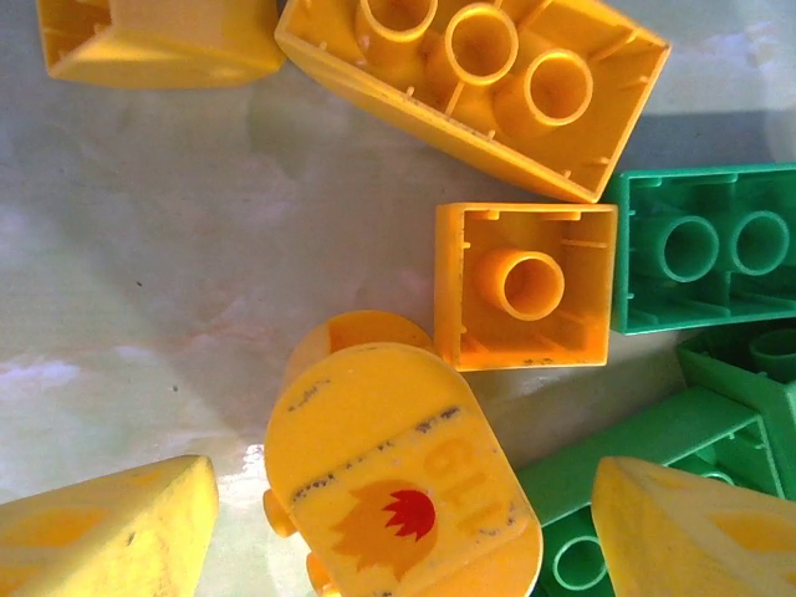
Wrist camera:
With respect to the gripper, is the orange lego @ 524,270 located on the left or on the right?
right
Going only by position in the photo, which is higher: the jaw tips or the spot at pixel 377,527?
the jaw tips
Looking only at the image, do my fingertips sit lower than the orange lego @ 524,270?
yes
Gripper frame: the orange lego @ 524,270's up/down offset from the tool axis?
up by 2.8 centimetres
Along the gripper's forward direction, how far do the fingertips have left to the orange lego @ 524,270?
around 2.3 centimetres
